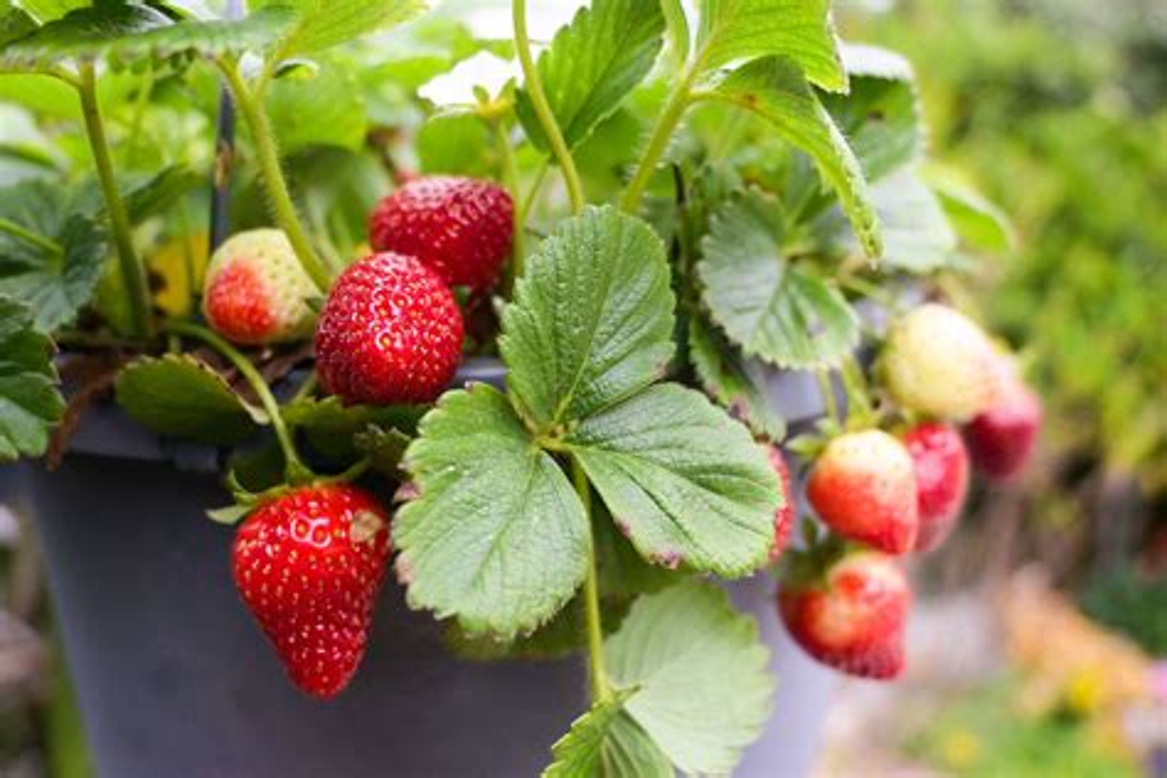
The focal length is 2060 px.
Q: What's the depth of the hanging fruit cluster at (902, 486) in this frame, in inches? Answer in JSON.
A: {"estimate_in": 17.5}
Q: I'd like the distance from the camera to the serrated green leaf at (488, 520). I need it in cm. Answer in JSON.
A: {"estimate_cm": 37.2}
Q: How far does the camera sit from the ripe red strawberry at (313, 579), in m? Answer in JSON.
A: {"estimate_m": 0.389}
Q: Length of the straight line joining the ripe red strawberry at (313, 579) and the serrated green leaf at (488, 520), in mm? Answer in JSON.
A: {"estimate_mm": 40}
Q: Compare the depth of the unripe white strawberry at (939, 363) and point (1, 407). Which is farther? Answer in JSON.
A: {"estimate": "unripe white strawberry at (939, 363)"}
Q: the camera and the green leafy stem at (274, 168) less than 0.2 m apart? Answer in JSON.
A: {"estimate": false}
